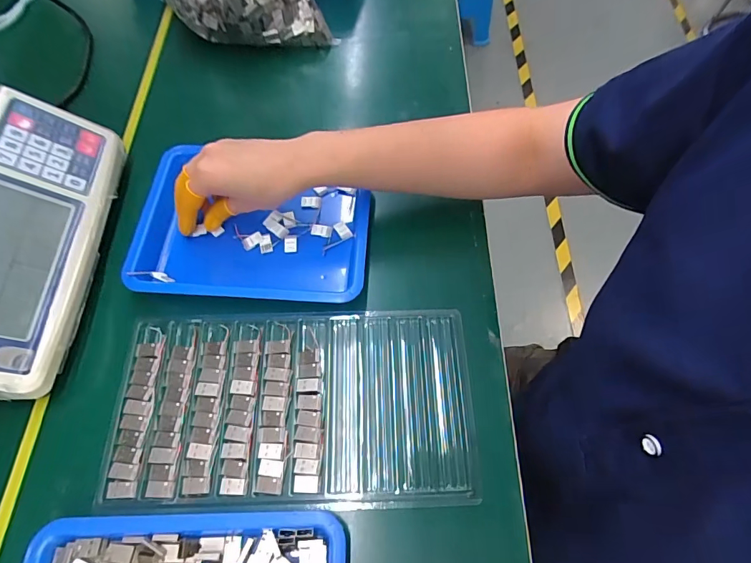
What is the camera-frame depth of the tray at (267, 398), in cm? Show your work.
Opposite edges: (114, 417), (472, 408)
Real span parallel to the image plane: about 30.1 cm
Span in the image = sqrt((472 - 114)^2 + (417 - 408)^2) = 358 px
Focal length: about 420 px
Depth = focal length * real span / span in the image = 420 * 30.1 / 358 = 35.3 cm
